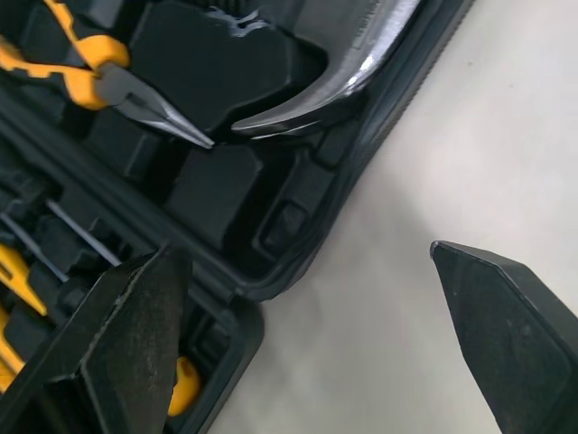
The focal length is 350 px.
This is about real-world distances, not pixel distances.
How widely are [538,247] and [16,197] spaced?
0.248m

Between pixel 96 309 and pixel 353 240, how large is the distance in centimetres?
10.8

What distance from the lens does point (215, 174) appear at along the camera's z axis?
0.480 ft

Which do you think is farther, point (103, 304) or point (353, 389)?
point (353, 389)

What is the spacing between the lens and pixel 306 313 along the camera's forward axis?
15.9cm

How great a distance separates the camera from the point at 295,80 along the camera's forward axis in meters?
0.130

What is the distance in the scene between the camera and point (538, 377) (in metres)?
0.061

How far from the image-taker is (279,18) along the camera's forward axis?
0.136 m

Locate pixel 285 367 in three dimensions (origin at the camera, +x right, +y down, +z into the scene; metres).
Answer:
(-0.001, 0.070, 0.163)

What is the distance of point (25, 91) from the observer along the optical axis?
193 millimetres

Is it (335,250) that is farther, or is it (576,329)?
(335,250)

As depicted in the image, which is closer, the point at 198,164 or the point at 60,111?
the point at 198,164

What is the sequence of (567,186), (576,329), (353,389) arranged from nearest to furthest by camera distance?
(576,329) → (567,186) → (353,389)

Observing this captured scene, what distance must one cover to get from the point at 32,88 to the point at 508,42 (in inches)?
8.93

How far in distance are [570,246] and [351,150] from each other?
83 mm

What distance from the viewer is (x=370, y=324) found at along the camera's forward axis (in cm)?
14.7

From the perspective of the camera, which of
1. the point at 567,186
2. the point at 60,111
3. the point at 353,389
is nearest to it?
the point at 567,186

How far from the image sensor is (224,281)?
0.135 metres

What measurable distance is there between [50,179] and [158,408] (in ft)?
0.534

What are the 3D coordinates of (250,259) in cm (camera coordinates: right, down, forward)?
(-1.5, 1.8, 14.3)

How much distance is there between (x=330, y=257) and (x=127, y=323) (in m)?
0.103

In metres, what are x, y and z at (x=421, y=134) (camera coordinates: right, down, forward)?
(0.053, -0.032, 0.139)

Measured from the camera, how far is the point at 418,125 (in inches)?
5.51
